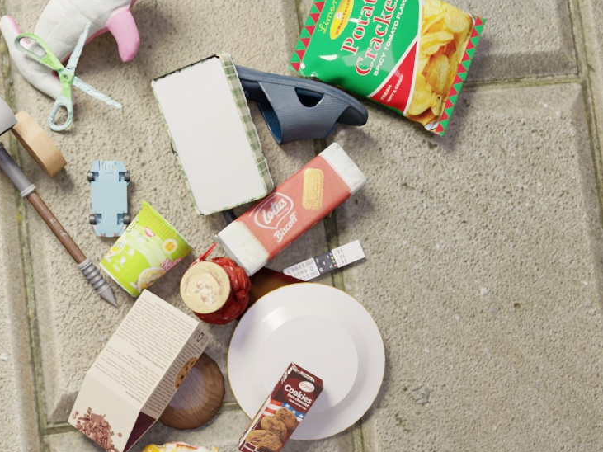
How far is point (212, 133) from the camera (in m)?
1.024
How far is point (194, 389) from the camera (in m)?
1.054
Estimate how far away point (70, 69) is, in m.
1.026
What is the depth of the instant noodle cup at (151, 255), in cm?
105.0
